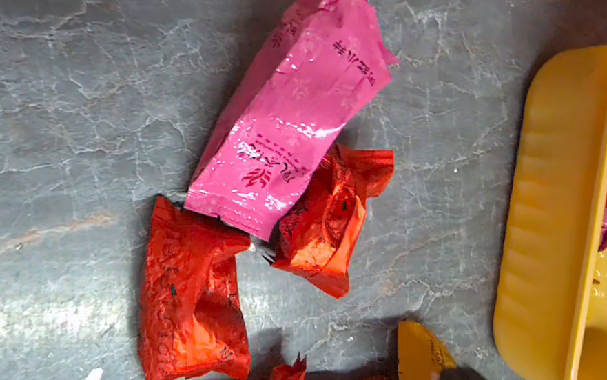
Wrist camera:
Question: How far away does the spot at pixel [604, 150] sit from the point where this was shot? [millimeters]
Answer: Around 304 millimeters.

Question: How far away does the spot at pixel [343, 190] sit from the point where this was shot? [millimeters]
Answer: Around 246 millimeters.

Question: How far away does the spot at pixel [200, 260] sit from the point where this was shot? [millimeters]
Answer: Around 219 millimeters.

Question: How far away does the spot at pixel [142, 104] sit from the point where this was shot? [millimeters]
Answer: Around 216 millimeters.

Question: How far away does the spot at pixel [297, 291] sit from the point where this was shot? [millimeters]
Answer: Around 289 millimeters.

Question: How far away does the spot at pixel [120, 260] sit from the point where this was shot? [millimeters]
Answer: Around 227 millimeters.

